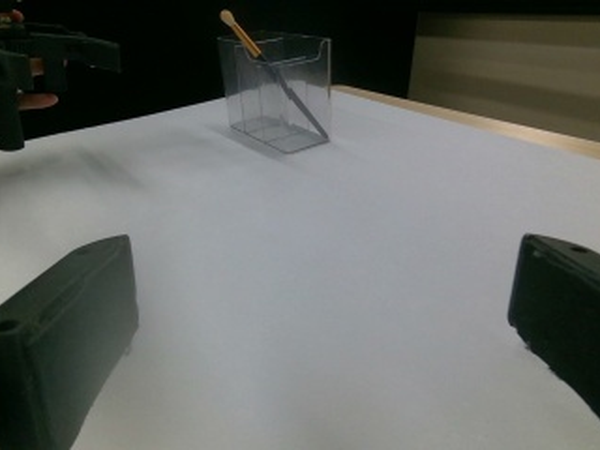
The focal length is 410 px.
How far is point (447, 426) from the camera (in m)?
0.16
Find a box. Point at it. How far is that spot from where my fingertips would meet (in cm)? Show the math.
Where the fingertips would meet: pixel (318, 248), depth ≈ 11.2 cm
Box: pixel (278, 89), depth ≈ 37.6 cm
Forward = object depth - fingertip depth = 37.6 - 11.2 = 26.4 cm
Right of the fingertips ≈ -1.6 cm
Down from the fingertips ≈ -13.1 cm
Distance = √(forward² + right² + down²) = √(26.4² + (-1.6)² + (-13.1)²) = 29.5 cm
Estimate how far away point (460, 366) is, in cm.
18.0
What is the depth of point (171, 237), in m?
0.29
